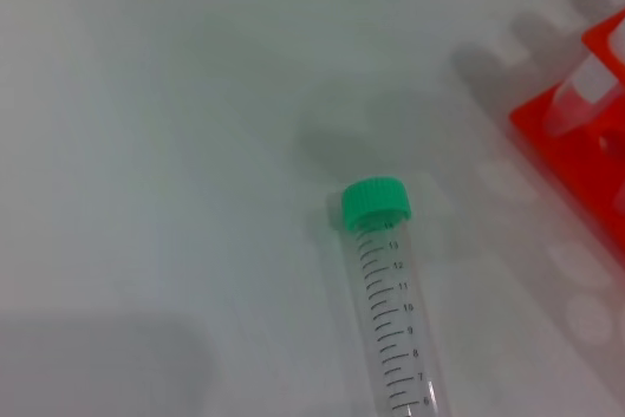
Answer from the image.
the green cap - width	1.9 cm
